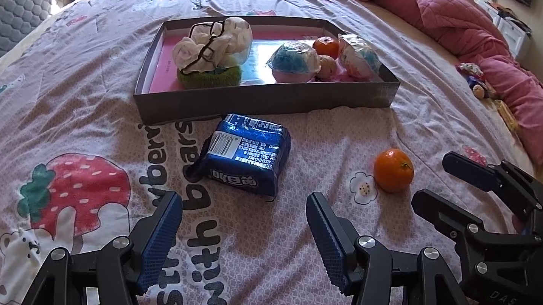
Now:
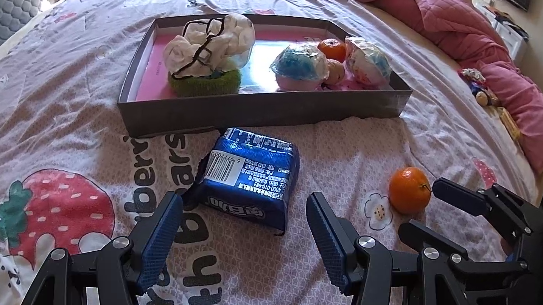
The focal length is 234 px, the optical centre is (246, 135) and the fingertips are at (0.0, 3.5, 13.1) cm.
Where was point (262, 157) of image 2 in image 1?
[256, 136]
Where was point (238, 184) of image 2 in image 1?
[235, 157]
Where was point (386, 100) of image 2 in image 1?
[374, 91]
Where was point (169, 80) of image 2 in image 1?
[178, 76]
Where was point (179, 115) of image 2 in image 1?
[187, 105]
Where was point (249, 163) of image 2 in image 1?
[245, 141]
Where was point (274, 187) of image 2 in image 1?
[265, 160]
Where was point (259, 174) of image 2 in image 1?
[252, 149]
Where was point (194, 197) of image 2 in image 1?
[198, 171]
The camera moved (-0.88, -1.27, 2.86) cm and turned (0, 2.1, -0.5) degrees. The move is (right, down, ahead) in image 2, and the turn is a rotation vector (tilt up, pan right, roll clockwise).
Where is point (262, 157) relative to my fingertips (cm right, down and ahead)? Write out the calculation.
In image 1: (256, 136)
Lens distortion: small
Without the rotation = (256, 136) rotated by (0, -2.1, 0.5) degrees = (247, 136)
Shift in y = 136 - 157 = -21 px
Pixels from centre = 136 - 135 = 1 px
Depth = (focal length · move down - pixels from centre · move ahead) / shift = (234 · (-1.27) - 1 · 2.86) / (-21) = (-297.18 - 2.86) / (-21) = -300.04 / (-21) = 14.3 cm
Right of the camera = (x - centre x) · depth / focal length = (262 - 246) · 14.3 / 234 = 1.0 cm
Down from the camera = (y - centre y) · depth / focal length = (157 - 135) · 14.3 / 234 = 1.3 cm
From the fingertips = (right, down, depth) - fingertips = (1.0, 1.3, 14.3) - (0.0, 3.5, 13.1) = (1.0, -2.2, 1.2) cm
Between the fingers? no
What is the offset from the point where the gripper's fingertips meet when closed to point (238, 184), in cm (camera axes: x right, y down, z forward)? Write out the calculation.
In image 1: (235, 157)
Lens distortion: small
Without the rotation = (235, 157) rotated by (0, -2.1, 0.5) degrees = (226, 157)
Shift in y = 157 - 184 = -27 px
Pixels from centre = 157 - 135 = 22 px
Depth = (focal length · move down - pixels from centre · move ahead) / shift = (234 · (-1.27) - 22 · 2.86) / (-27) = (-297.18 - 62.92) / (-27) = -360.1 / (-27) = 13.3 cm
Right of the camera = (x - centre x) · depth / focal length = (238 - 246) · 13.3 / 234 = -0.5 cm
Down from the camera = (y - centre y) · depth / focal length = (184 - 135) · 13.3 / 234 = 2.8 cm
From the fingertips = (right, down, depth) - fingertips = (-0.5, 2.8, 13.3) - (0.0, 3.5, 13.1) = (-0.5, -0.7, 0.2) cm
Between the fingers? yes
